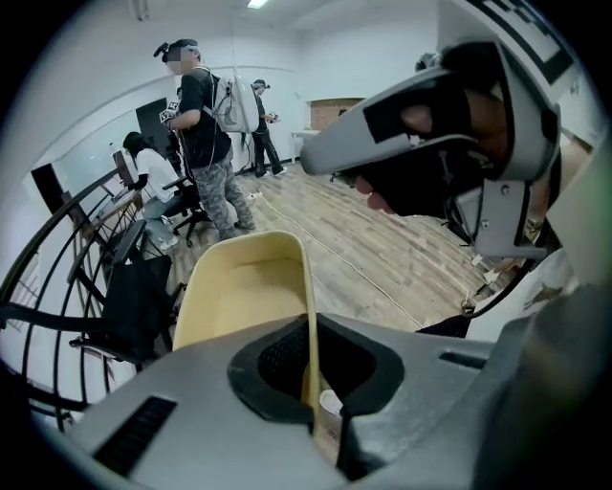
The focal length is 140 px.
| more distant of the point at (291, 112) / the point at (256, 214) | point at (291, 112) |
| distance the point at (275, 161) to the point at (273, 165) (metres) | 0.08 |
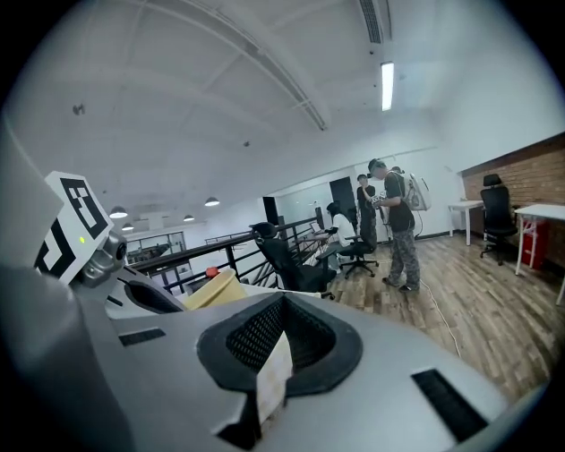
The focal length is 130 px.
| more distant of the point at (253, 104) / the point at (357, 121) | point at (357, 121) |
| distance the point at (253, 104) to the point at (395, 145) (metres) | 3.43 |
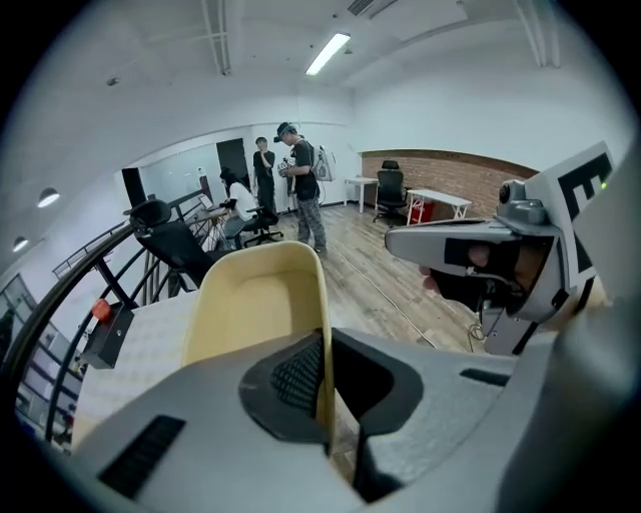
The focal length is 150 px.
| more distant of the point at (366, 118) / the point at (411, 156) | point at (366, 118) |
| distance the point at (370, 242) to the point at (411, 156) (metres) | 1.92 |
